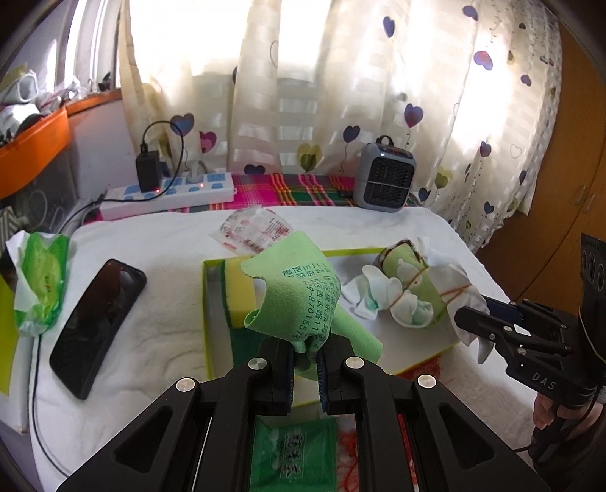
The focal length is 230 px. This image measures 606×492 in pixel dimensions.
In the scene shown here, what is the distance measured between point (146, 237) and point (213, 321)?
16.7 cm

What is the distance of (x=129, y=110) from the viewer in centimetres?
26.7

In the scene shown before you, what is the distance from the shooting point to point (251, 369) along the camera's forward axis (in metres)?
0.073

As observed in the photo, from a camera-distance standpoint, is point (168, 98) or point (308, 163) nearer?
point (168, 98)

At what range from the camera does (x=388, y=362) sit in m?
0.210

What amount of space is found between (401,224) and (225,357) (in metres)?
0.381

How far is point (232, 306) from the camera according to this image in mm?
174

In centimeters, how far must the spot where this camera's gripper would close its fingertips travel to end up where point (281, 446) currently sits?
10.8

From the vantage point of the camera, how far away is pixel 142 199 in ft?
1.026

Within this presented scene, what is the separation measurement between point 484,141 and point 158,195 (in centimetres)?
100.1

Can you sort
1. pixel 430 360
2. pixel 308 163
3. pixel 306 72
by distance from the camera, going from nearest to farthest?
pixel 430 360 < pixel 306 72 < pixel 308 163

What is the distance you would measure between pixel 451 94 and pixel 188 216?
2.021 feet

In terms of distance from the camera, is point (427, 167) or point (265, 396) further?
point (427, 167)

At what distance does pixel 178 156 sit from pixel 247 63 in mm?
215

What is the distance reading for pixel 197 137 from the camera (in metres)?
0.365

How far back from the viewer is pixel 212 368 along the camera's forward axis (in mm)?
162

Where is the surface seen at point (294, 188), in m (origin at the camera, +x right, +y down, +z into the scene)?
(-0.017, -0.140, 0.462)

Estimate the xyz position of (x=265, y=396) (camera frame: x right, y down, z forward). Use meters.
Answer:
(-0.012, 0.045, 0.065)

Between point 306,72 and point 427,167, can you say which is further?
point 427,167

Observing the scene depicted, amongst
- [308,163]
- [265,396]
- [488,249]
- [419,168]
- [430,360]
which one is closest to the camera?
[265,396]

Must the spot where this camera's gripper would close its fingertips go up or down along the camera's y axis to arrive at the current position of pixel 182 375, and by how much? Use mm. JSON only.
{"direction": "down", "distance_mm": 70}

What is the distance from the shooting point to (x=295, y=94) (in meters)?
0.371

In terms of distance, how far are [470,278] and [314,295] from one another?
1.298 ft

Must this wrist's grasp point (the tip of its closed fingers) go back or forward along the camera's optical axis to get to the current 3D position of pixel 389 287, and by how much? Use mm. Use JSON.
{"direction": "forward", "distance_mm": 106}

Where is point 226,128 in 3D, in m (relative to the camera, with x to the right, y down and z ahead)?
(-0.147, -0.249, 0.384)

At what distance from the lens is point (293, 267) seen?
0.303ft

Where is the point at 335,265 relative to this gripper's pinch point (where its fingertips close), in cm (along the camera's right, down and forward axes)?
(4.0, -2.4, 14.9)
